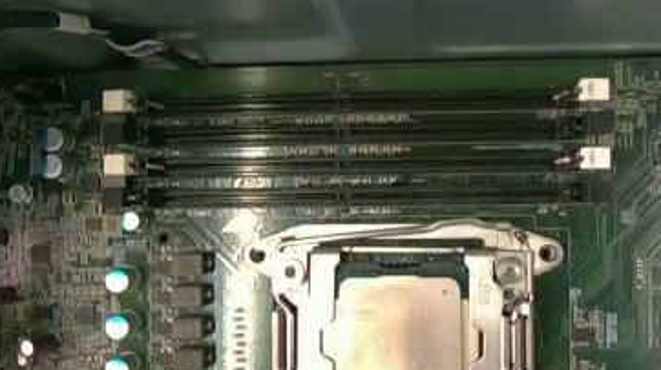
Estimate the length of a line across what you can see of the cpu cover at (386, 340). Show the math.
Physical span ≈ 8.1 cm
Endpoints: (276, 340), (534, 340)
Apparent span = 534 - 276 = 258 px
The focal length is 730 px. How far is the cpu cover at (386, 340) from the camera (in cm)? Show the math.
Distance from the camera = focal length × physical span / apparent span = 730 × 8.1 / 258 = 22.9 cm
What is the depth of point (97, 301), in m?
0.241
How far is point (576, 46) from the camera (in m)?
0.227
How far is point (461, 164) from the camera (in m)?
0.233
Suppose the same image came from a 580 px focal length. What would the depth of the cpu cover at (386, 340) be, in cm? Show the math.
Distance from the camera = focal length × physical span / apparent span = 580 × 8.1 / 258 = 18.2 cm
